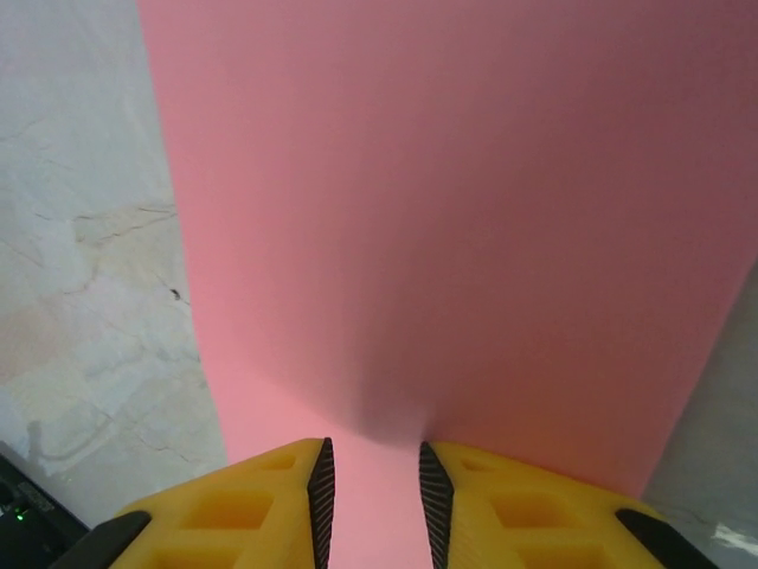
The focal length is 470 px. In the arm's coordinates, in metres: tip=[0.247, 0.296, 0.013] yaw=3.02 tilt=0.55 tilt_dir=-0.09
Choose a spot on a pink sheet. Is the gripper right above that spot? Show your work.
Pink sheet: pixel (469, 225)
Spot straight below the gripper: (393, 445)
Offset right in the image ≈ 0.013 m
Offset up in the image ≈ 0.051 m
Image right, in the arm's axes = (cos(yaw), sin(yaw)) = (cos(3.02), sin(3.02)) = (-0.993, 0.121)
Image up, in the arm's axes = (-sin(yaw), cos(yaw)) = (-0.121, -0.993)
Move = offset right × image right + offset up × image up = 0.013 × (-0.993, 0.121) + 0.051 × (-0.121, -0.993) = (-0.019, -0.049) m
New position = tip + move = (0.247, 0.296) + (-0.019, -0.049) = (0.228, 0.247) m
Length of the move = √((-0.019)² + (-0.049)²) = 0.053 m
Lined up (within 0.02 m)? 0.053 ≥ 0.02, so no
